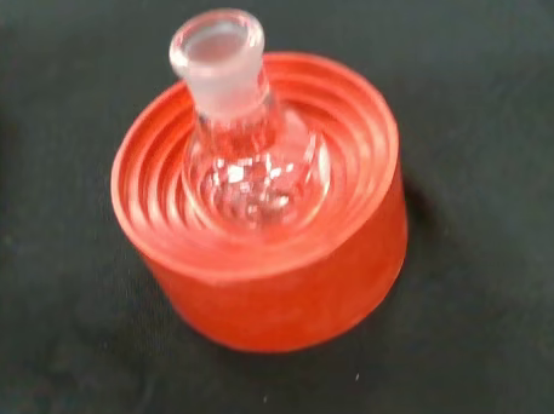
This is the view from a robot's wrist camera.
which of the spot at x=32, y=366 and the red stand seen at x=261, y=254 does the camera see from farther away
The farther one is the spot at x=32, y=366.
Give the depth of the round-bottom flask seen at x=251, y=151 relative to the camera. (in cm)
That's 22.8 centimetres.
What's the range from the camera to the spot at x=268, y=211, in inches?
Maybe 9.5 inches.
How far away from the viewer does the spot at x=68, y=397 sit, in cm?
The depth is 25.6 centimetres.
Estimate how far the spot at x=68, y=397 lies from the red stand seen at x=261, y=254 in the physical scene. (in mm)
About 87 millimetres, straight-line.
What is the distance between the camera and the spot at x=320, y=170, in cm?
It's 24.0 centimetres away.
